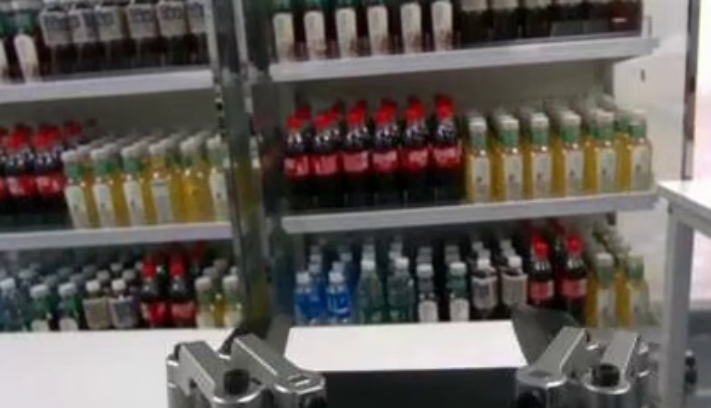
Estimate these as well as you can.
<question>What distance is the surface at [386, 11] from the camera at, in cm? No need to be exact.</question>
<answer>I'd say 127 cm.</answer>
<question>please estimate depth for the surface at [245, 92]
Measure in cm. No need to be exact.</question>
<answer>Estimated at 122 cm.</answer>
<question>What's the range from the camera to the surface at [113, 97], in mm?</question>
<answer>It's about 1617 mm away.</answer>
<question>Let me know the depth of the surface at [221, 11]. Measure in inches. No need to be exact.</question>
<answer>I'd estimate 47 in.</answer>
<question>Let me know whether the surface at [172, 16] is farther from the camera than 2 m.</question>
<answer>No.</answer>
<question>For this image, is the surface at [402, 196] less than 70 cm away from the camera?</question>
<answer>No.</answer>
